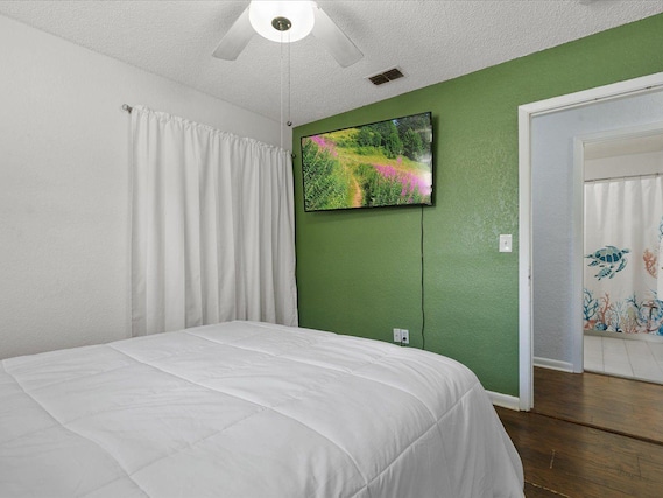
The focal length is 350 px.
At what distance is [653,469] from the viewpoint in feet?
5.84

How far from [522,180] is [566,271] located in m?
1.46

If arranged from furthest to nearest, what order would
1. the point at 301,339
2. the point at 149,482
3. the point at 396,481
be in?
the point at 301,339, the point at 396,481, the point at 149,482

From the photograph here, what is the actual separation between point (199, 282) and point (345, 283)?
131 cm

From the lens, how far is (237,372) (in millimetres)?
1227

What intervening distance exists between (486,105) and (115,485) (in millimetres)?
2835

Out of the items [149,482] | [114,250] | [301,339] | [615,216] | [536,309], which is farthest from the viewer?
[615,216]

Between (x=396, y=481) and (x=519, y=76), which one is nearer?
(x=396, y=481)

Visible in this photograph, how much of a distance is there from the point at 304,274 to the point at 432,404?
262 centimetres

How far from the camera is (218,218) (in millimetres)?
2886

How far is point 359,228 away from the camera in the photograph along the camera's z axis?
321 cm

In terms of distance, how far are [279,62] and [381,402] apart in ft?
7.49

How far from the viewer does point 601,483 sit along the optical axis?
1667 mm

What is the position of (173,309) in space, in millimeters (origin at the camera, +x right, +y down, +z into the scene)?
(-1154, 440, 2515)

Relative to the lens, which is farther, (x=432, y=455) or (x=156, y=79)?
(x=156, y=79)

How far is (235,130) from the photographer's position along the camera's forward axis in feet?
10.3

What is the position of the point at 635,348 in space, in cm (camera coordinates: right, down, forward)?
(333, 108, 389)

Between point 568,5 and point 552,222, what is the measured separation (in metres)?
2.02

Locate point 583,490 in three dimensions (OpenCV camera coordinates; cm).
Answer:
(115, 110, 162)

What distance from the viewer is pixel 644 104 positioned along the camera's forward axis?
3035 mm

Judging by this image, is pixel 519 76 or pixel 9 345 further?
pixel 519 76

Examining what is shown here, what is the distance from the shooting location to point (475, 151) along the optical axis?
259 centimetres

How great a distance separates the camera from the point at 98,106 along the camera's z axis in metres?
2.26
